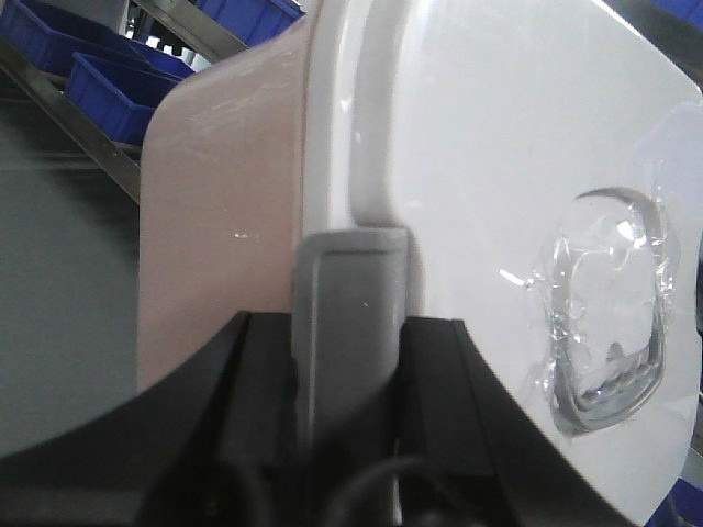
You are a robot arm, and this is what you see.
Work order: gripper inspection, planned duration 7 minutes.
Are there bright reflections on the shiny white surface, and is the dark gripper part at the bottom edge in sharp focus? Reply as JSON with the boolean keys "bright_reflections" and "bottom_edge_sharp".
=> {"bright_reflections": true, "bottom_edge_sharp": false}
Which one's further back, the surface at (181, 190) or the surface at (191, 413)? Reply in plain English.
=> The farther one is the surface at (181, 190).
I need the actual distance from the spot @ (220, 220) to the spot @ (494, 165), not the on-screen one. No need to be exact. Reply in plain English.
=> 8 cm
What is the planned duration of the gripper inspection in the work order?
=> The planned duration is 7 minutes.
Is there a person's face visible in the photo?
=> No, there is no person's face in view.
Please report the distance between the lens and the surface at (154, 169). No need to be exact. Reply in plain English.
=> That's 18 cm.
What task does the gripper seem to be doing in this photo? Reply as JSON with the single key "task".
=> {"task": "handling a glossy white and beige item"}
